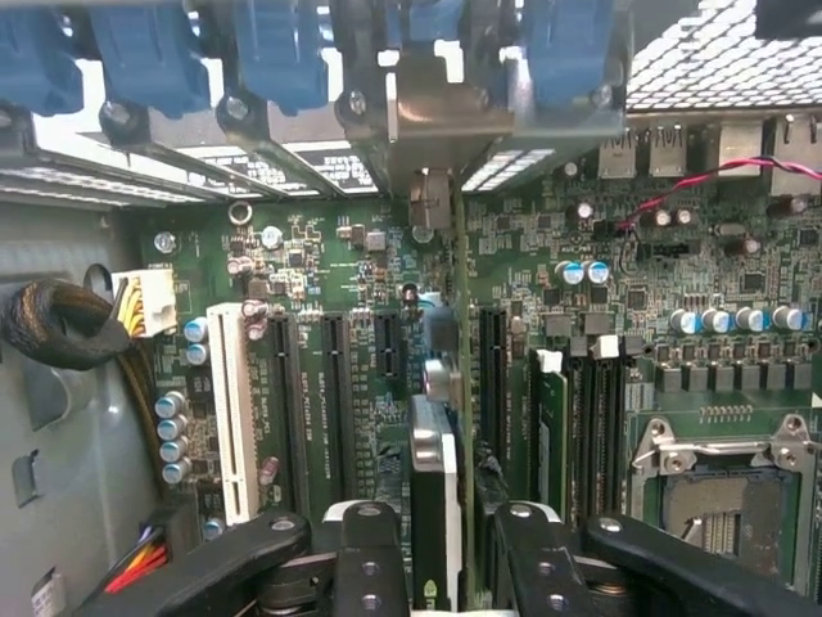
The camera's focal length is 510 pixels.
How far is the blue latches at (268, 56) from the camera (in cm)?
7.0
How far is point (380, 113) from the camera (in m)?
0.085
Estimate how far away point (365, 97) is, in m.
0.084
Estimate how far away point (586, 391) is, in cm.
19.9
